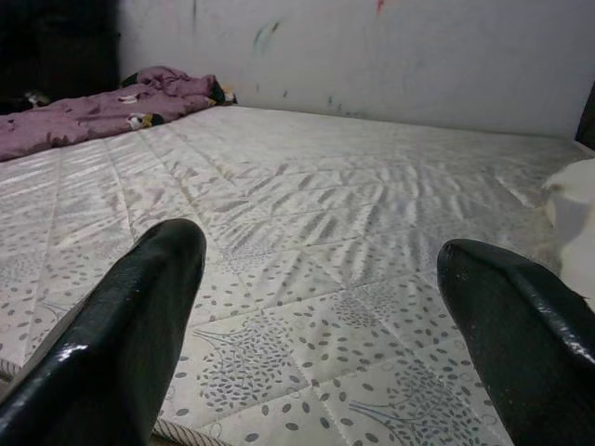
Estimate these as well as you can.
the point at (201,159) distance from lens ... 0.841 meters
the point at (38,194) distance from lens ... 0.624 meters
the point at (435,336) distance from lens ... 0.351 meters
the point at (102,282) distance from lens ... 0.068 meters
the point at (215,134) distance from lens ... 1.074 meters
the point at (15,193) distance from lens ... 0.621 meters
